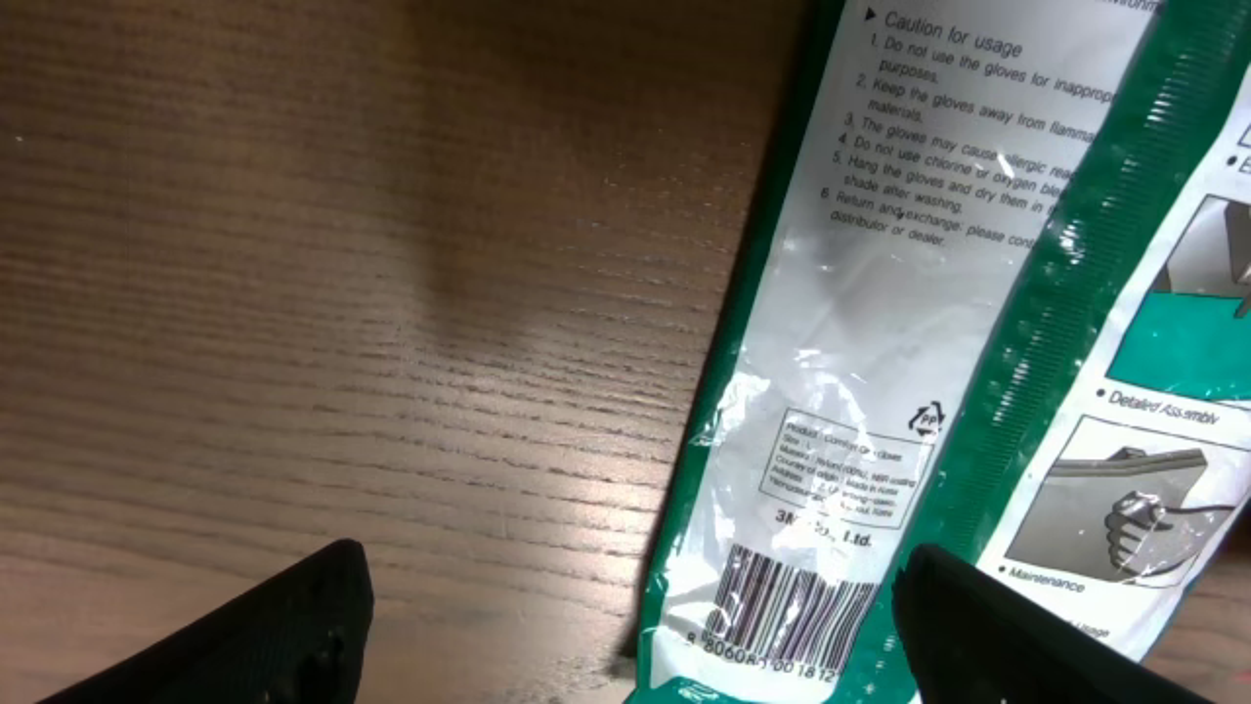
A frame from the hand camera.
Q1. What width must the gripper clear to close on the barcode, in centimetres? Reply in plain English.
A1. I'd estimate 3.5 cm.

